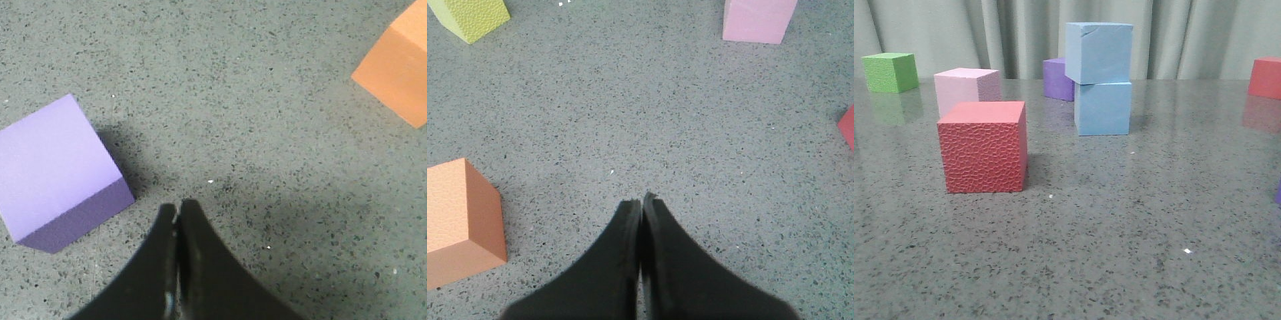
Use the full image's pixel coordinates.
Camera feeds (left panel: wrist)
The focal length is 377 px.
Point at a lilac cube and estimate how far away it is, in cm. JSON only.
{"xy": [48, 171], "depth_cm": 19.8}
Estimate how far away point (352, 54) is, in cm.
29.7
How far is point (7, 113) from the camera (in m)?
0.277
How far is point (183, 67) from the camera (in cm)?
29.3
